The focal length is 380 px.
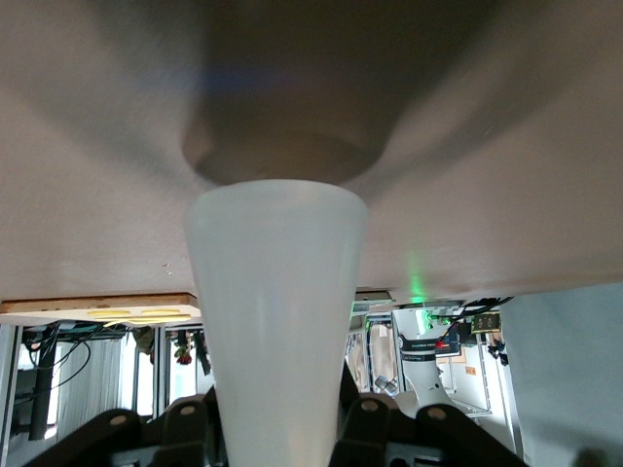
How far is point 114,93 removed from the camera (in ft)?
0.303

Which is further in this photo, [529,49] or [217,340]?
[217,340]

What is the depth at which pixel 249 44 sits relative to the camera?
7.9 cm

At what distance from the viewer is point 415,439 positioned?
0.348ft

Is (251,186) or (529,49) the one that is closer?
(529,49)

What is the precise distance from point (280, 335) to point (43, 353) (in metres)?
1.256

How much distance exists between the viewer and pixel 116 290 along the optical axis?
46.8cm

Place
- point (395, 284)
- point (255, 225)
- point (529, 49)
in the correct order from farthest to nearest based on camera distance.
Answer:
point (395, 284), point (255, 225), point (529, 49)

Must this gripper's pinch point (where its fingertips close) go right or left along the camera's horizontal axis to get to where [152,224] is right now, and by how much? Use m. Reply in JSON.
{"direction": "left", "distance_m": 0.076}

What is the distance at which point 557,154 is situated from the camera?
0.144 meters

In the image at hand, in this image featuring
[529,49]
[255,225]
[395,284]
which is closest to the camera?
[529,49]

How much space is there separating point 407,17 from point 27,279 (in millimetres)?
407

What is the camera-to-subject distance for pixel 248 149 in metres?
0.126

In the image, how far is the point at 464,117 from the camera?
114 millimetres

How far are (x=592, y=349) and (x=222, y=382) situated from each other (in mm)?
1878

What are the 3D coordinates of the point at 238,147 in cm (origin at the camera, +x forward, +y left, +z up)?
(12.4, 2.5, 2.9)

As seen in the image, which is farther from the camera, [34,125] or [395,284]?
[395,284]

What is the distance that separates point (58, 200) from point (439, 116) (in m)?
0.156

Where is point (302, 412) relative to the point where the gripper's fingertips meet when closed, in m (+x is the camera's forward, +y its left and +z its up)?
(-0.052, -0.007, 0.007)

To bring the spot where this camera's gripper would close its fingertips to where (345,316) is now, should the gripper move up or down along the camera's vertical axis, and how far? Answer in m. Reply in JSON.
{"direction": "up", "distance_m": 0.033}

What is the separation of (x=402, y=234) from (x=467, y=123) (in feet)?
0.487

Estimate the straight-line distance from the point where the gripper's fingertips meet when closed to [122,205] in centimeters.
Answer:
10.6

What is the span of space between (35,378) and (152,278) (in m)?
1.052

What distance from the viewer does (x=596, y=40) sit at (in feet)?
0.277

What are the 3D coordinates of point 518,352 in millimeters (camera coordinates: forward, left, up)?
(1975, -1081, -622)

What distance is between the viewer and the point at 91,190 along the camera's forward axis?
0.151 meters

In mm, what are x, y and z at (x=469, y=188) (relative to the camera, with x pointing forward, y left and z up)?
(176, -73, 22)
